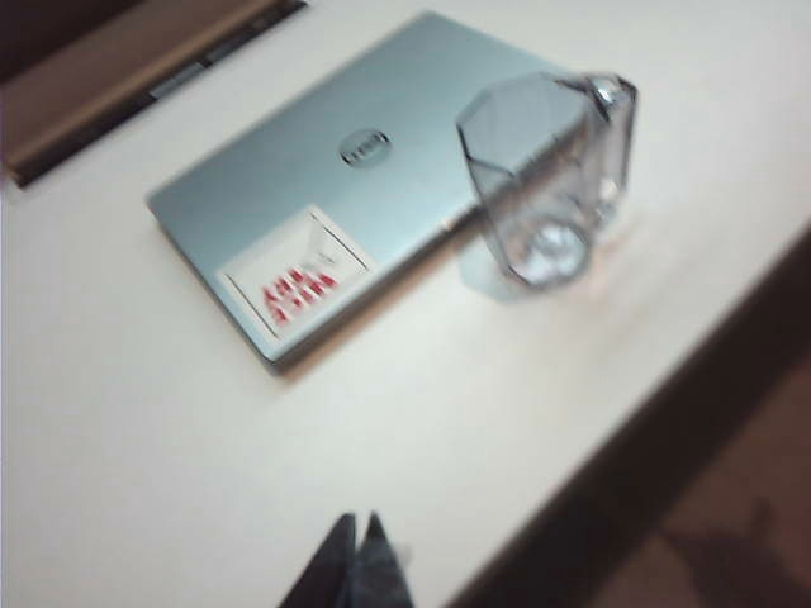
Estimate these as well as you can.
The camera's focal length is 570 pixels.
Query: I'm trying to figure out which is smaller in real life, the white-and-red sticker or the oval logo. Which is it?
Result: The oval logo.
Query: Relative to the photo, should the oval logo be pushed down or up so it arrives at the white-and-red sticker?
Result: Down.
